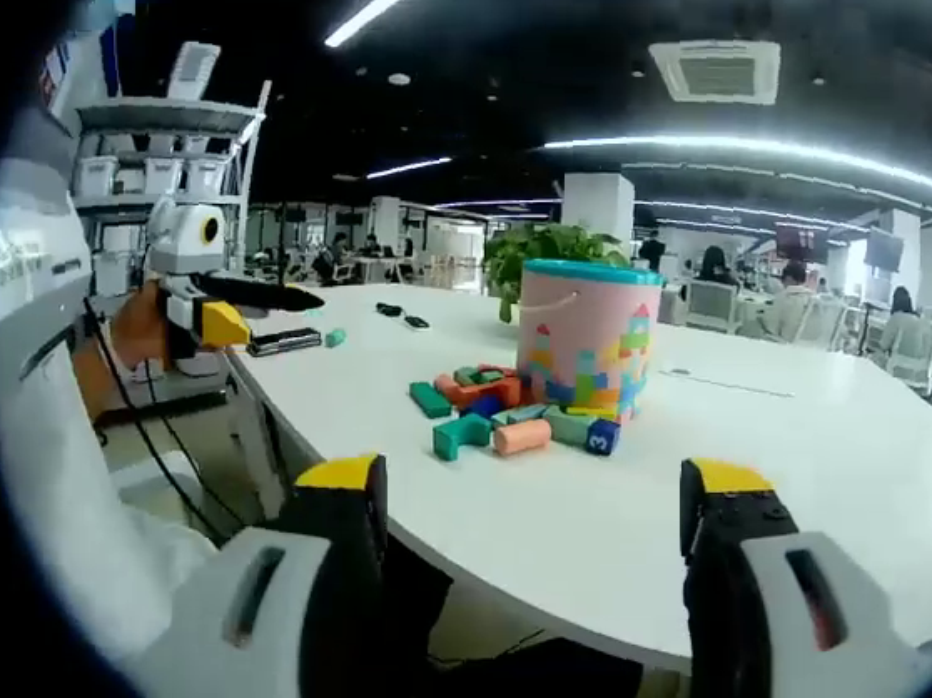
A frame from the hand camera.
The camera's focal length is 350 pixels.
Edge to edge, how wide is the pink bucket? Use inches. 6.9 inches
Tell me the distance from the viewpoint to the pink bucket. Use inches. 16.0 inches
